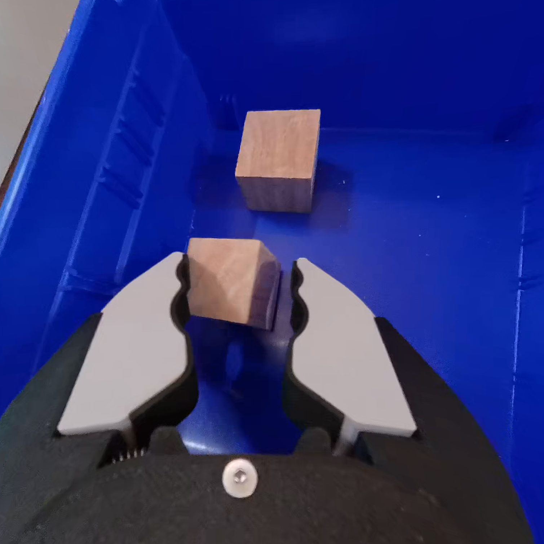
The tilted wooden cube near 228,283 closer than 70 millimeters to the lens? No
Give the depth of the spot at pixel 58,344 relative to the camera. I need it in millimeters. 106 millimeters
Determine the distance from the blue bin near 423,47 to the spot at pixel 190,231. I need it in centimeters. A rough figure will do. 15 centimeters
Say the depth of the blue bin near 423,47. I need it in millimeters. 142 millimeters
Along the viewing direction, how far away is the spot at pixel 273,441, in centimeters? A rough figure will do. 15 centimeters
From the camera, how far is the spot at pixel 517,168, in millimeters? 172 millimeters
